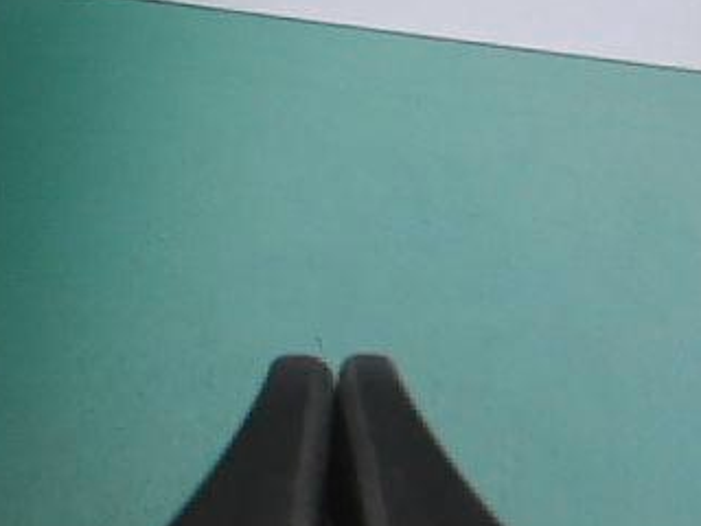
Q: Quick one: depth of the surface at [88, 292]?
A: approx. 48.6 cm
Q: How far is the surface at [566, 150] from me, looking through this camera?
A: approx. 57.5 cm
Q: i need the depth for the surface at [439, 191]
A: approx. 54.8 cm
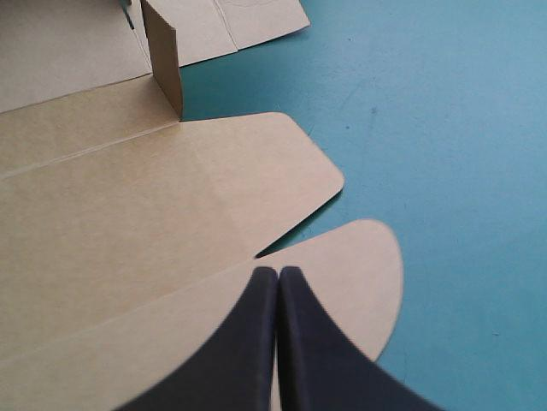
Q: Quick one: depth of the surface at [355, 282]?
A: approx. 28.0 cm
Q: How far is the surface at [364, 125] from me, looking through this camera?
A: approx. 39.8 cm
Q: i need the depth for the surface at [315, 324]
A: approx. 8.7 cm
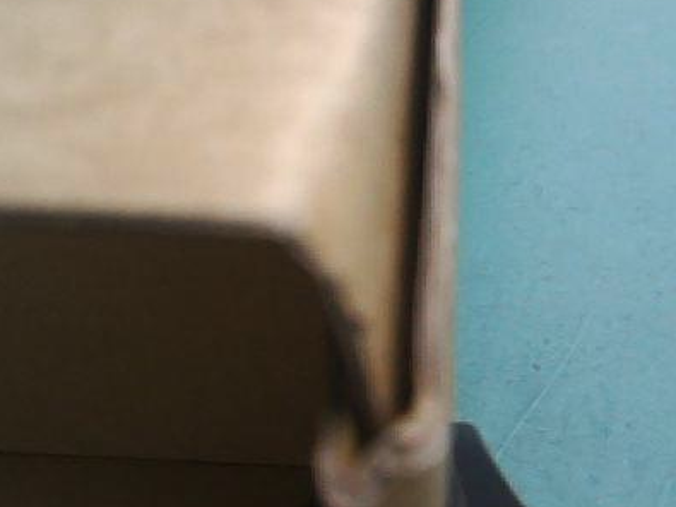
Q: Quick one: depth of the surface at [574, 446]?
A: approx. 23.8 cm
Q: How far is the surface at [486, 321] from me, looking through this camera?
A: approx. 26.6 cm
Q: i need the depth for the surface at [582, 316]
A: approx. 26.3 cm
